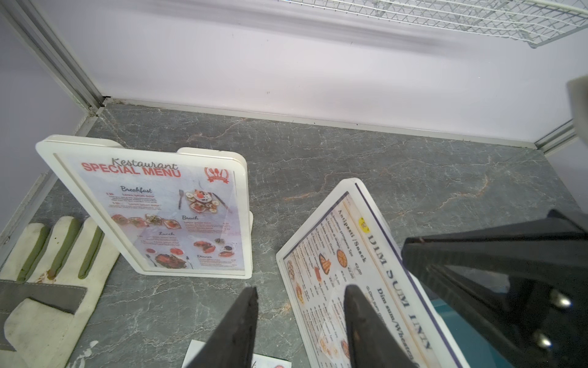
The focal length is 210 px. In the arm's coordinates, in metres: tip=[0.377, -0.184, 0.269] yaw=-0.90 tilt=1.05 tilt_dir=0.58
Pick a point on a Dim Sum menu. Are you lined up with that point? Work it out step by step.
Dim Sum menu: pixel (375, 254)
Going straight down, the gripper lands at: (271, 316)
Error right in the image ≈ 0.072 m
Error up in the image ≈ 0.034 m
Image right, in the arm's axes = (cos(yaw), sin(yaw)) = (cos(-0.90), sin(-0.90)) = (0.622, -0.783)
Image up, in the arm's axes = (-sin(yaw), cos(yaw)) = (0.783, 0.622)
Move = error right × image right + error up × image up = 0.072 × (0.622, -0.783) + 0.034 × (0.783, 0.622) = (0.071, -0.035) m
Target = tip + move = (0.377, -0.184) + (0.071, -0.035) = (0.448, -0.219) m
Length of the move = √(0.071² + (-0.035)²) = 0.079 m
Lined up (within 0.02 m)? 0.079 ≥ 0.02, so no
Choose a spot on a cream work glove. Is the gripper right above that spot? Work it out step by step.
Cream work glove: pixel (56, 254)
Going straight down, the gripper lands at: (271, 316)
Error right in the image ≈ -0.319 m
Error up in the image ≈ 0.072 m
Image right, in the arm's axes = (cos(yaw), sin(yaw)) = (cos(-0.90), sin(-0.90)) = (0.622, -0.783)
Image up, in the arm's axes = (-sin(yaw), cos(yaw)) = (0.783, 0.622)
Move = error right × image right + error up × image up = -0.319 × (0.622, -0.783) + 0.072 × (0.783, 0.622) = (-0.142, 0.295) m
Target = tip + move = (0.377, -0.184) + (-0.142, 0.295) = (0.235, 0.111) m
Length of the move = √((-0.142)² + 0.295²) = 0.327 m
Lined up (within 0.02 m)? 0.327 ≥ 0.02, so no
